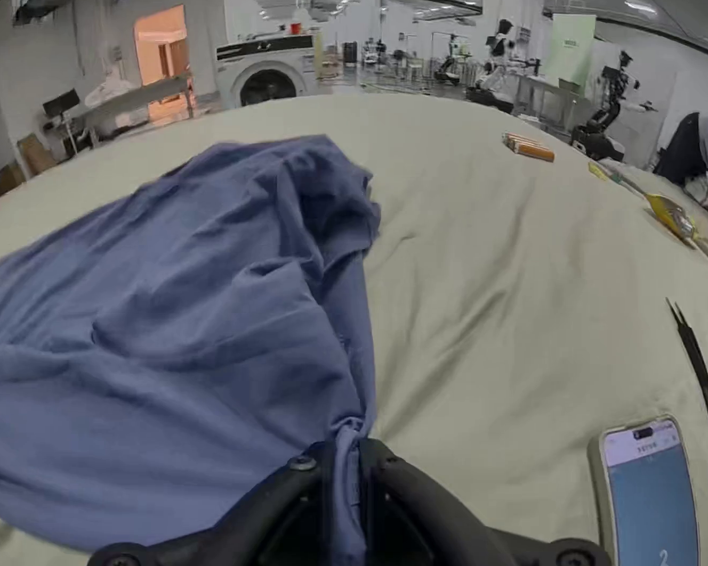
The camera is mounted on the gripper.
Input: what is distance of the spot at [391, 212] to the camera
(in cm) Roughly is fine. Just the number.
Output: 26
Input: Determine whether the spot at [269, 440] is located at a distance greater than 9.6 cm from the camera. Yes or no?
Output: Yes.
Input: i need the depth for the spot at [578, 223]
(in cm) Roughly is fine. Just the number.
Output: 26
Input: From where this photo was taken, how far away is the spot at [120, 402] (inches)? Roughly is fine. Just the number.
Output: 7
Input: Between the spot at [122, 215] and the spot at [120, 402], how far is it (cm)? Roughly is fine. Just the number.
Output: 19
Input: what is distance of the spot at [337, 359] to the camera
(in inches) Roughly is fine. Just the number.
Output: 7
